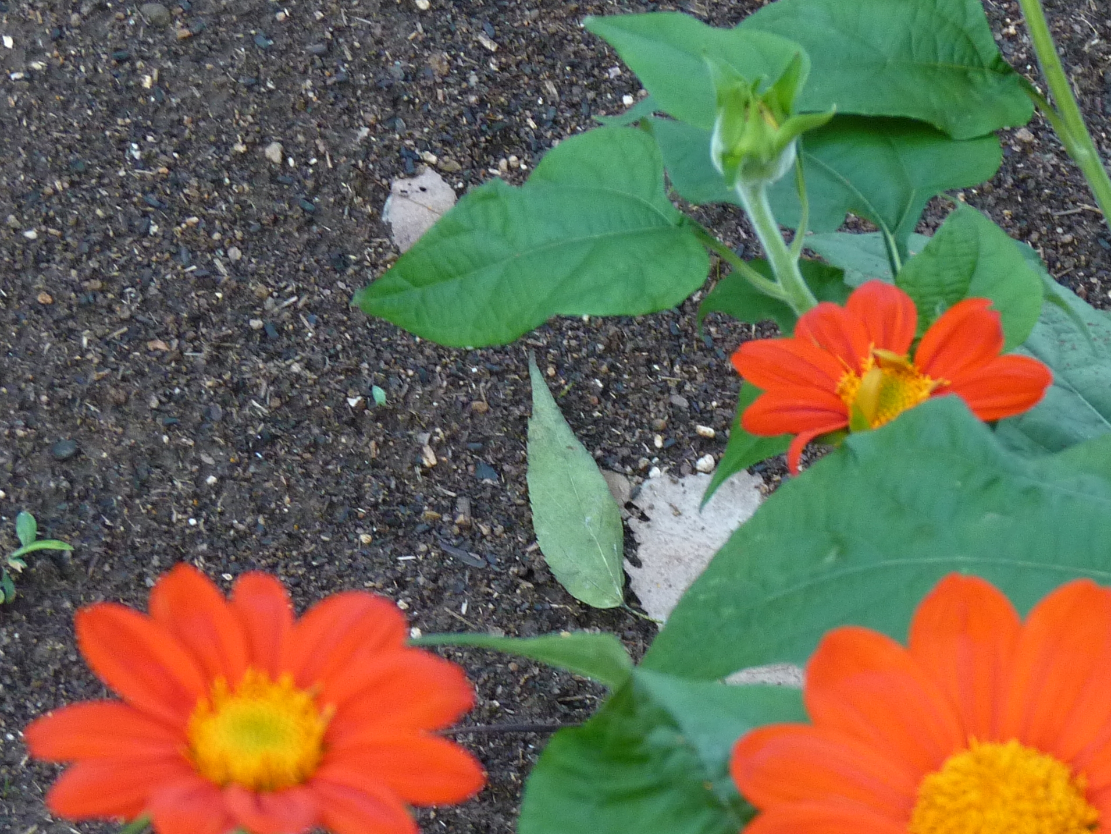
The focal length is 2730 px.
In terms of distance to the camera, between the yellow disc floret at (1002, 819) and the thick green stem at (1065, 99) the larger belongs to the thick green stem.
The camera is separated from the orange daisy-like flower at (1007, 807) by 13.7 inches.
